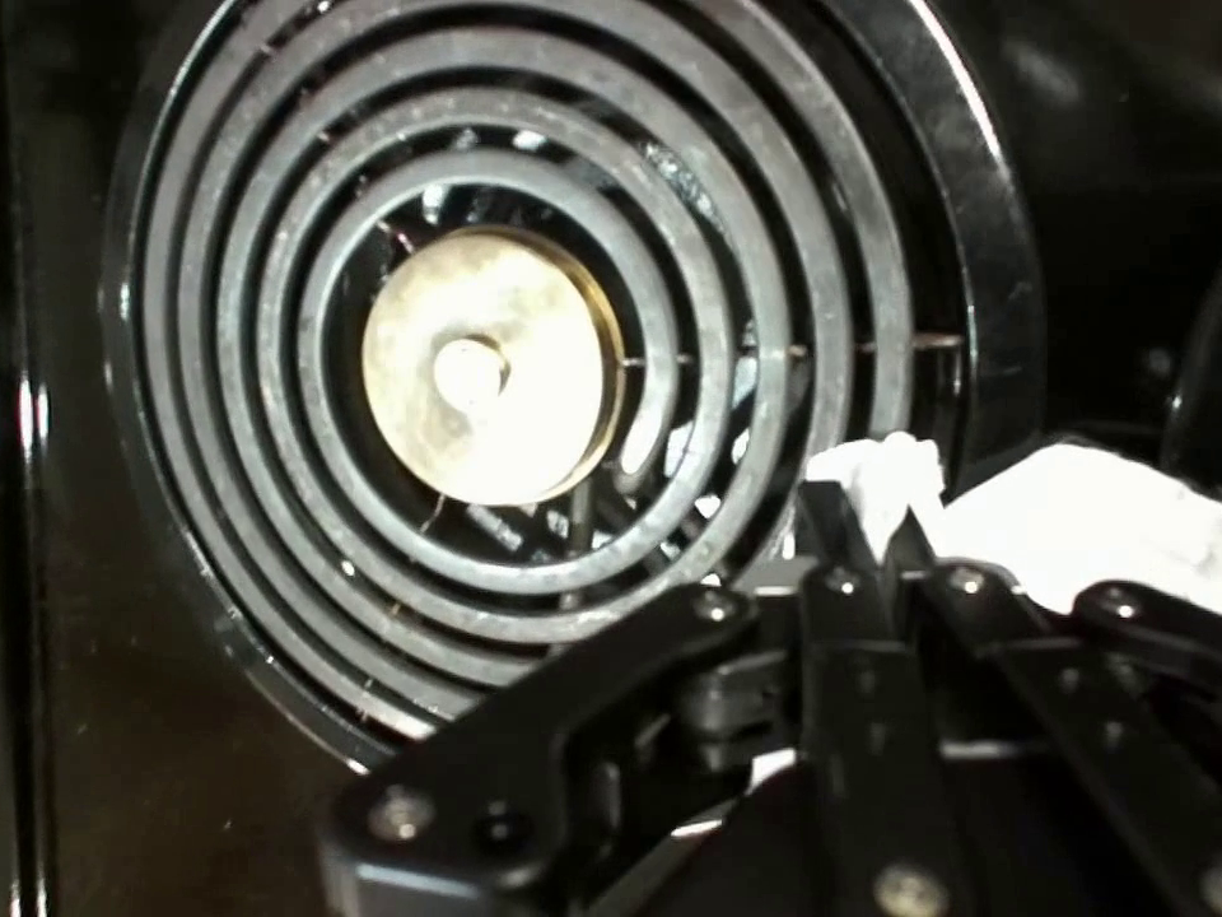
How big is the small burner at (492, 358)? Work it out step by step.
True size ≈ 6.2 cm
Edges: (492, 229), (492, 506)
Size in pixels = 506 - 229 = 277 px
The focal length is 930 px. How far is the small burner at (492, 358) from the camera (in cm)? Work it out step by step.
Distance from the camera = focal length × true size / size in pixels = 930 × 6.2 / 277 = 20.8 cm
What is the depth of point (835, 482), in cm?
16.6
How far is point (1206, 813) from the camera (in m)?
0.076
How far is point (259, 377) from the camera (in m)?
0.234
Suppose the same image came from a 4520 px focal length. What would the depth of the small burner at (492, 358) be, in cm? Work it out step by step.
Distance from the camera = focal length × true size / size in pixels = 4520 × 6.2 / 277 = 101.2 cm
